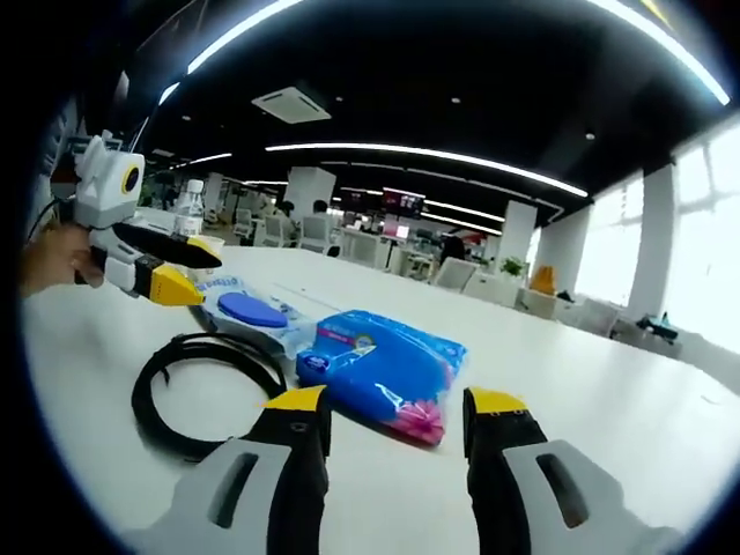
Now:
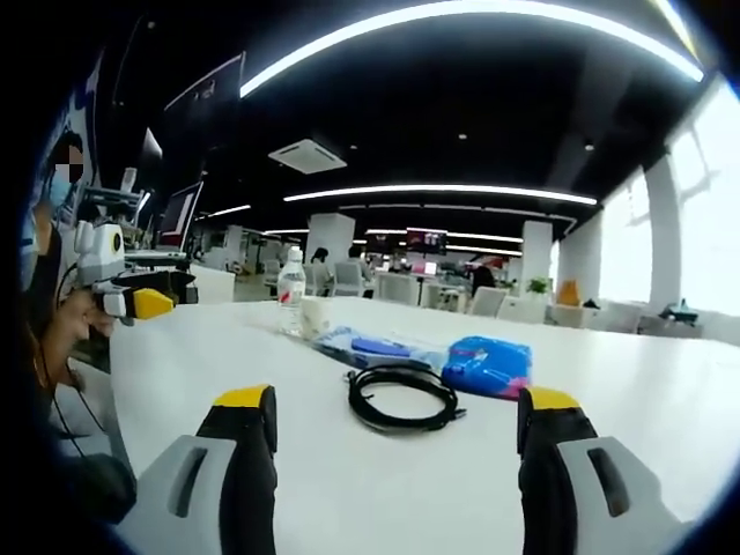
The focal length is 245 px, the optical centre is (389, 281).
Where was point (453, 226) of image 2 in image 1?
[435, 194]
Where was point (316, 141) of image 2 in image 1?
[300, 89]
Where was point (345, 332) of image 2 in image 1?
[228, 283]
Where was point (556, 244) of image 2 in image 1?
[538, 230]
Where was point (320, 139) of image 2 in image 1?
[305, 87]
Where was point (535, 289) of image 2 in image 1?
[510, 270]
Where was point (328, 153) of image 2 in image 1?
[313, 103]
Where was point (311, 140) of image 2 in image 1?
[295, 88]
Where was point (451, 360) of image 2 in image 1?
[316, 345]
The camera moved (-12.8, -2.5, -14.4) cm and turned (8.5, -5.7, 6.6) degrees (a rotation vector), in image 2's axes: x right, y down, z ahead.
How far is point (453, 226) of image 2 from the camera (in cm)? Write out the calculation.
Same point in image 1: (435, 194)
Lens distortion: small
With the camera's turn undone = (435, 194) rotated by (-8.5, 5.7, -6.6) degrees = (450, 226)
Disparity in x = 450 − 453 = -3 px, too small to triangulate
Depth ≈ 454.7 cm
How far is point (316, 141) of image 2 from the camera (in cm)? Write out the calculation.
Same point in image 1: (300, 89)
Lens distortion: too large to triangulate
Depth ≈ 280.9 cm
